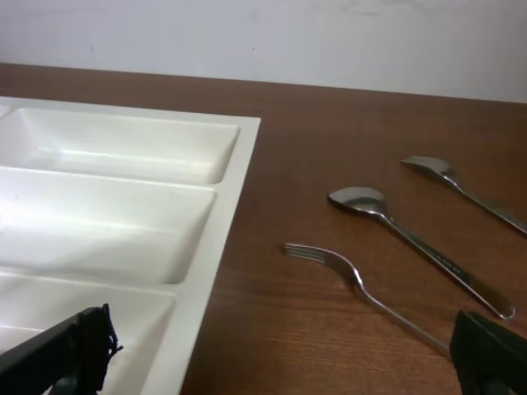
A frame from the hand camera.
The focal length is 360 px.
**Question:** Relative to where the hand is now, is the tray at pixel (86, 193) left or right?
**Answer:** My answer: left.

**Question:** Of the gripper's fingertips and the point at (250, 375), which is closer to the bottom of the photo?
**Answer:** The point at (250, 375) is closer to the bottom edge than the gripper's fingertips.

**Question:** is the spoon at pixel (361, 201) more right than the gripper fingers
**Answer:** yes

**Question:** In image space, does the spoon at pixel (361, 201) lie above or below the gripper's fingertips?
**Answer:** The spoon at pixel (361, 201) appears above the gripper's fingertips in the image.

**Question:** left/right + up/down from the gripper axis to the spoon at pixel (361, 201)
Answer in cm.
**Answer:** The gripper should go 8.0 centimeters right and 7.9 centimeters down.

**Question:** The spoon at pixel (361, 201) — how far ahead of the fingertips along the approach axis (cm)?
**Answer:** That'd be 24.6 centimeters.

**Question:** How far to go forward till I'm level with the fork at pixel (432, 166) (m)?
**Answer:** Close to 0.310 meters.

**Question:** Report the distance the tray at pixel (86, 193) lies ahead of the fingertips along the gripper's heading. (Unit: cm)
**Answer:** About 20.9 centimeters.

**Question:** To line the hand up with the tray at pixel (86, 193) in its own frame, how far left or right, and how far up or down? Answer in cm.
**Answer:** To line the gripper up with the tray at pixel (86, 193) in its own frame, it should move 16.9 centimeters left and 5.5 centimeters down.

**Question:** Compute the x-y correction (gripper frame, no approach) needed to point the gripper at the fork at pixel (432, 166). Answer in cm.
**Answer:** Aligning the claw with the fork at pixel (432, 166) in the gripper's frame takes 17.1 centimeters right and 6.5 centimeters down.

